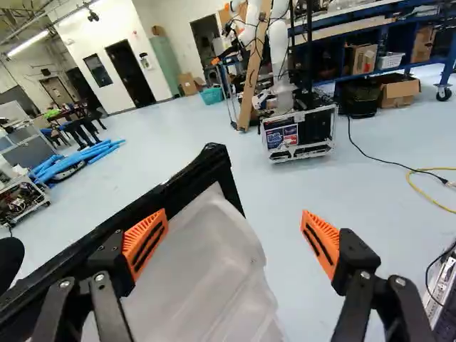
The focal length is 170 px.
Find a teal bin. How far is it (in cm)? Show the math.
Pixel: (211, 95)
Endpoints: (202, 98), (221, 92)
Apparent size = √((221 − 202)² + (98 − 92)²) = 20 px
Real size ≈ 49.8 cm
Depth = focal length × real size / apparent size = 170 × 49.8 / 20 = 423.3 cm
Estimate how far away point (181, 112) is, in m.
4.401
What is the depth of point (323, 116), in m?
1.292
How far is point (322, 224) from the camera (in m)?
0.150
